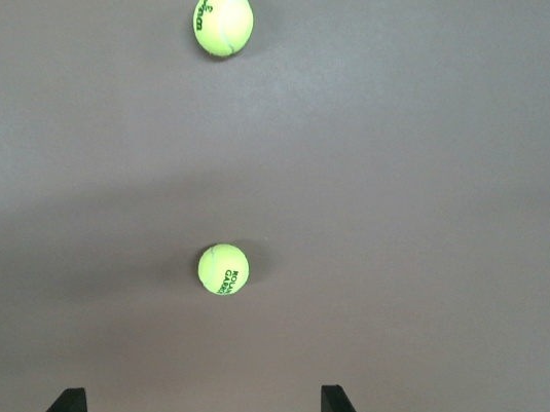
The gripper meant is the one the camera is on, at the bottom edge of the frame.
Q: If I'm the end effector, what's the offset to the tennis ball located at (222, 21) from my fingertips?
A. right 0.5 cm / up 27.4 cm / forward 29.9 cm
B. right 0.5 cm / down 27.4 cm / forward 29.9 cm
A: A
